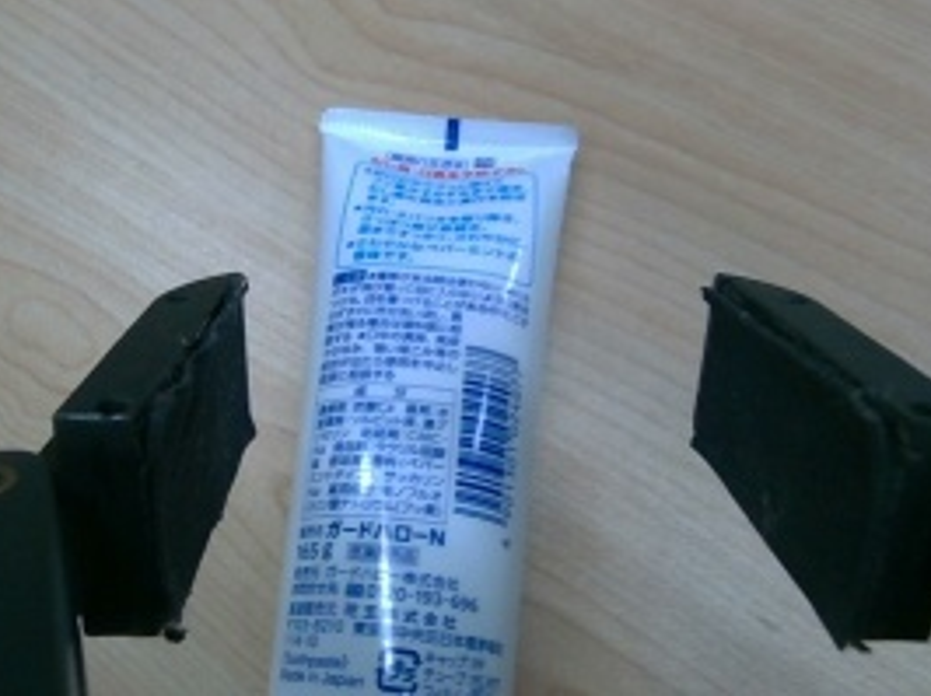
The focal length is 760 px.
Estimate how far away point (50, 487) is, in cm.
6.5
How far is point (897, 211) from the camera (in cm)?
17.7
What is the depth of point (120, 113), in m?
0.199
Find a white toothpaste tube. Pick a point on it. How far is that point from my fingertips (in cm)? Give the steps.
Where the fingertips would meet: at (468, 320), depth ~ 11.2 cm
White toothpaste tube: at (442, 187), depth ~ 17.3 cm
Forward = object depth - fingertip depth = 17.3 - 11.2 = 6.1 cm
Right of the fingertips ~ -0.1 cm
Down from the fingertips ~ -2.7 cm
Distance = sqrt(forward**2 + right**2 + down**2) = sqrt(6.1**2 + (-0.1)**2 + (-2.7)**2) = 6.7 cm
